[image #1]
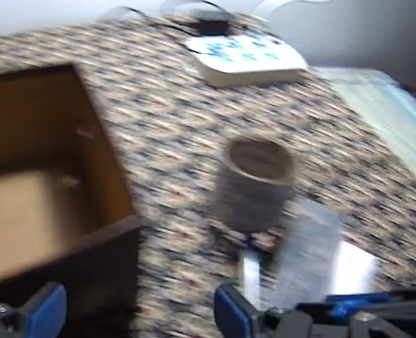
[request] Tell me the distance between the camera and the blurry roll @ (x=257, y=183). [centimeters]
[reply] It's about 32.7cm away.
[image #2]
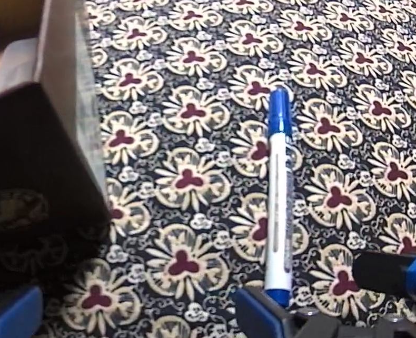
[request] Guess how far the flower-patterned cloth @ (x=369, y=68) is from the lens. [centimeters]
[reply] 28.3cm or so.
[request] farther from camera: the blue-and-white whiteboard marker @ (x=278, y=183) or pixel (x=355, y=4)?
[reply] pixel (x=355, y=4)
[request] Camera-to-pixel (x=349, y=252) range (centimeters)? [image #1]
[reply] 36.1cm, roughly.
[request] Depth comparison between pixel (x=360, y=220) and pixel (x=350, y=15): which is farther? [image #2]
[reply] The more distant is pixel (x=350, y=15).
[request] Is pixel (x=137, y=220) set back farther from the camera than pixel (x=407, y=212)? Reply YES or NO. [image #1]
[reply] NO.
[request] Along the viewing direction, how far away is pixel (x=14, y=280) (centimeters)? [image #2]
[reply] I'd estimate 19.6cm.
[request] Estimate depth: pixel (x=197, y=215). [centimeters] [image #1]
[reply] 38.0cm from the camera.
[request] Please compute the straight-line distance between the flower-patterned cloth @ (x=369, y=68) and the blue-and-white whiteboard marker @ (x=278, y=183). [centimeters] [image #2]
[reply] The distance is about 14.2cm.
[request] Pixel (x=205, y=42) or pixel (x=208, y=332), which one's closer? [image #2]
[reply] It looks like pixel (x=208, y=332) is nearer.
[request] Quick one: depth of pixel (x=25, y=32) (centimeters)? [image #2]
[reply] Roughly 29.8cm from the viewpoint.
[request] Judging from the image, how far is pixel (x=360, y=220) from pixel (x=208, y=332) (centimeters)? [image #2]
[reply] ~10.9cm
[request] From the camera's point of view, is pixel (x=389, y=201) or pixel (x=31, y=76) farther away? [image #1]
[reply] Looks like pixel (x=389, y=201).
